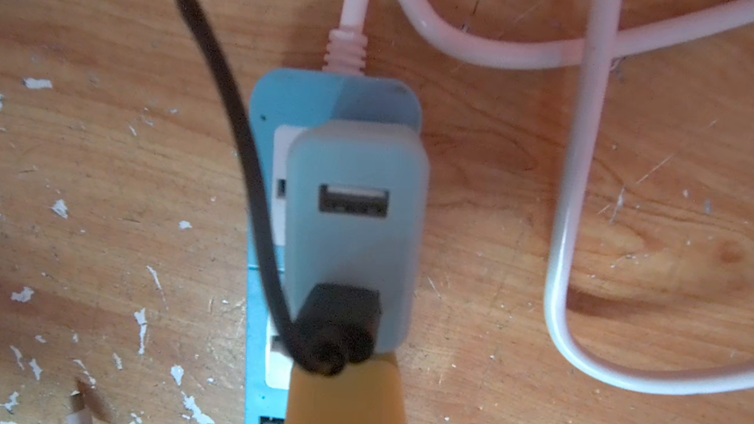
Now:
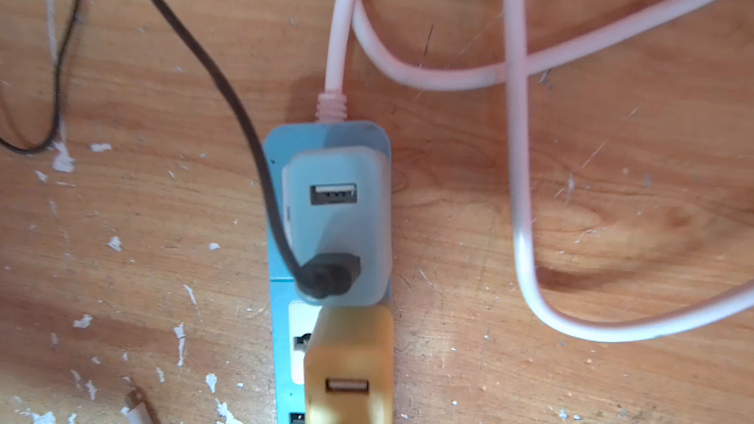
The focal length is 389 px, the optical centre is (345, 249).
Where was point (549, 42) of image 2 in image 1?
[636, 20]
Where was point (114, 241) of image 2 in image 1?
[60, 205]
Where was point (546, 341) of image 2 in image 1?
[556, 367]
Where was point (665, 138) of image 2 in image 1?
[740, 160]
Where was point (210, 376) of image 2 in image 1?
[176, 368]
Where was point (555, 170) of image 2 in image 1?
[606, 182]
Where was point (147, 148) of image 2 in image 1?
[100, 92]
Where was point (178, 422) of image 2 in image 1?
[138, 411]
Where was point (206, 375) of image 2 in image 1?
[171, 367]
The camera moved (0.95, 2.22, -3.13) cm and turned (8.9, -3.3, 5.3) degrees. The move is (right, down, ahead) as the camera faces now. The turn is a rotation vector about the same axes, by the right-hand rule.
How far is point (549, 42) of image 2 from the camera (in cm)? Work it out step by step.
In image 1: (636, 20)
Lens distortion: small, but non-square pixels can throw off triangulation
Depth ≈ 16.1 cm
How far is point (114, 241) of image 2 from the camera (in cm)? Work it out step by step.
In image 1: (60, 205)
Lens distortion: small
With the camera's turn undone = (60, 205) rotated by (-8.9, 3.3, -5.3) degrees = (93, 291)
Parallax in y = 291 - 241 = 50 px
Pixels from centre = 291 - 249 = 42 px
Depth = (focal length · move down - pixels from centre · move ahead) / parallax = (389 · 2.22 - 42 · (-3.13)) / 50 = (863.58 - (-131.46)) / 50 = 995.04 / 50 = 19.9 cm
